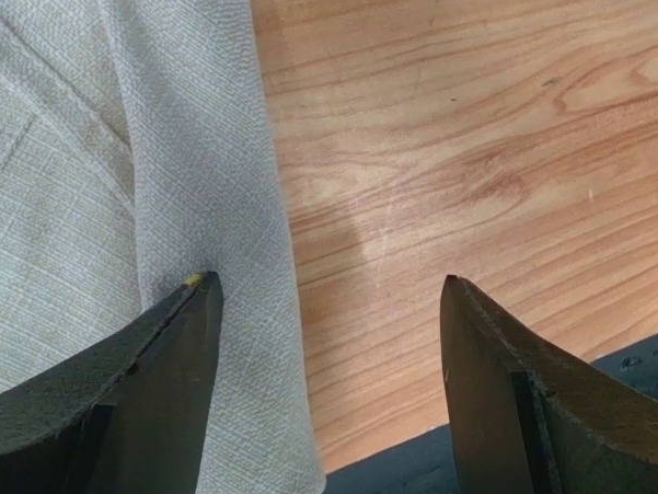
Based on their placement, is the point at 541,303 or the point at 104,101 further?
the point at 541,303

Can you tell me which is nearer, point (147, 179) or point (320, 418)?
point (147, 179)

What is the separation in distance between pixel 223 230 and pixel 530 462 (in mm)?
99

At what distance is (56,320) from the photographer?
172 mm

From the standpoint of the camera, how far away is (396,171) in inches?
7.24

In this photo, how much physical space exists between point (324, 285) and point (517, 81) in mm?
74

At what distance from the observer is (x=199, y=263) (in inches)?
6.55

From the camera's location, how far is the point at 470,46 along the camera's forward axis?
7.18 inches

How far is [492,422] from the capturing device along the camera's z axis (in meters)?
0.105

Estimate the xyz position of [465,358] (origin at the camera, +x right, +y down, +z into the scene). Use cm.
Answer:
(2.4, 1.9, 12.4)

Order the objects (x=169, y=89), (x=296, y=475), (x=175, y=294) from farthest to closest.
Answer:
(x=296, y=475) > (x=169, y=89) > (x=175, y=294)

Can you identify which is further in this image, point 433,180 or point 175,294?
point 433,180

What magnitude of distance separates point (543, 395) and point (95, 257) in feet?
0.388

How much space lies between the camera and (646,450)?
0.065m

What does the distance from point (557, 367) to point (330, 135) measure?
0.097 m

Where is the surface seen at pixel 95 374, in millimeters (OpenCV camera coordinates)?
(-30, 16, 94)

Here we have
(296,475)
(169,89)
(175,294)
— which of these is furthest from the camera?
(296,475)

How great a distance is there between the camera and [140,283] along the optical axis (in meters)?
0.167

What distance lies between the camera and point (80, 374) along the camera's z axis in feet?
0.308

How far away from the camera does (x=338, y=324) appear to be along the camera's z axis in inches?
7.38

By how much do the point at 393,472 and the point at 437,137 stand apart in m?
0.094

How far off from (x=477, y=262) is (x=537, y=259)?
18 mm

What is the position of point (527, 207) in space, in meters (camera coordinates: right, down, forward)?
(0.054, -0.011, 0.194)
